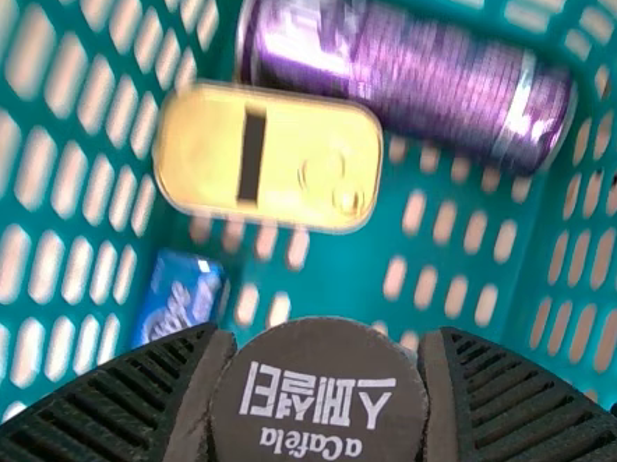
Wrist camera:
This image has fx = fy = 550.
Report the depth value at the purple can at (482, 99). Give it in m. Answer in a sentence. The camera is separated from the purple can at (482, 99) by 0.245 meters.
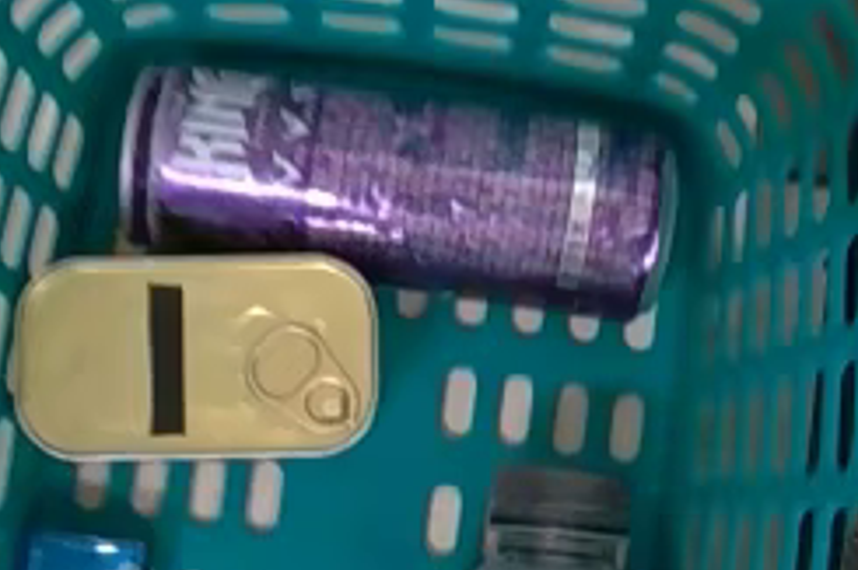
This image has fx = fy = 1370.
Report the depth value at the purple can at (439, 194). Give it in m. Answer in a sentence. The camera is separated from the purple can at (439, 194) by 0.380 meters.
